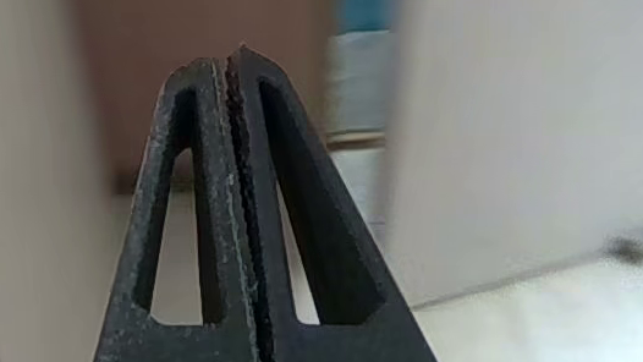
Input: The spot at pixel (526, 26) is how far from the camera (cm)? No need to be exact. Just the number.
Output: 69
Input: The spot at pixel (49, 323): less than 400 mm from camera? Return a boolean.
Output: False
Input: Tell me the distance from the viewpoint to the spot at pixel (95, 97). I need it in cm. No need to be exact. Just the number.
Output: 96
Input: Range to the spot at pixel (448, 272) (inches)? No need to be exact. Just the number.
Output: 37
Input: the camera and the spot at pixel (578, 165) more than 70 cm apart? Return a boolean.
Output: True
